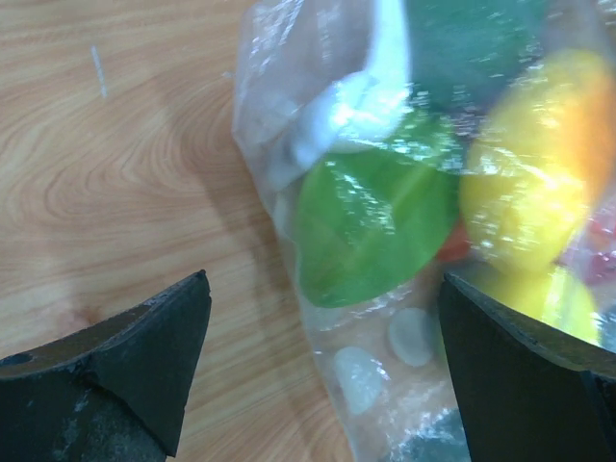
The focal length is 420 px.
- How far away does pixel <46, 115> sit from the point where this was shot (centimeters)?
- around 17.2 centimeters
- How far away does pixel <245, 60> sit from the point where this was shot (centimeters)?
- around 19.3 centimeters
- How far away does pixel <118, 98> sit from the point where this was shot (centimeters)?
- around 18.2 centimeters
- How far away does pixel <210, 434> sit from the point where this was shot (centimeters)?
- around 17.7 centimeters
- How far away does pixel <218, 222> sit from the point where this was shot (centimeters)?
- around 18.8 centimeters
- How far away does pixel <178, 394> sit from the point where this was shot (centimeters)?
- around 12.0 centimeters
